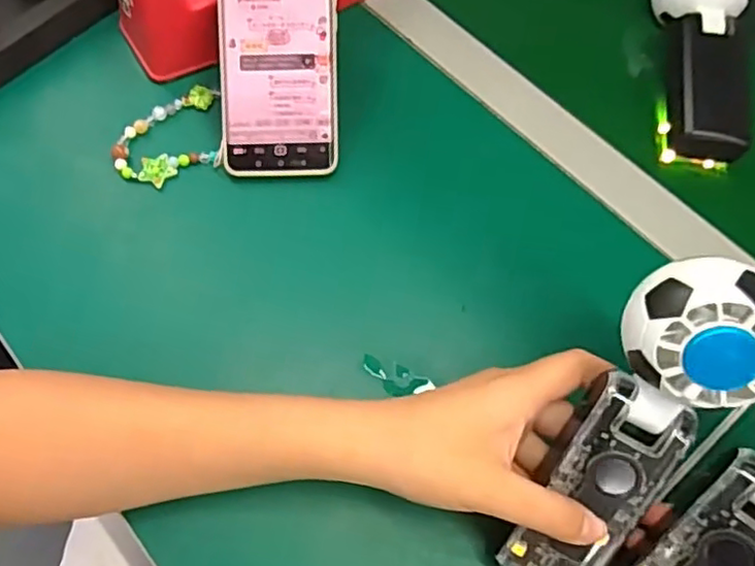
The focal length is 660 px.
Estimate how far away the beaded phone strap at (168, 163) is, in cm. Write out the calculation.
Edge pixels: (111, 155), (218, 97)
Physical size ≈ 8.4 cm
Apparent size = sqrt((218 - 111)^2 + (155 - 97)^2) = 122 px
Distance = focal length * physical size / apparent size = 660 * 8.4 / 122 = 45.4 cm
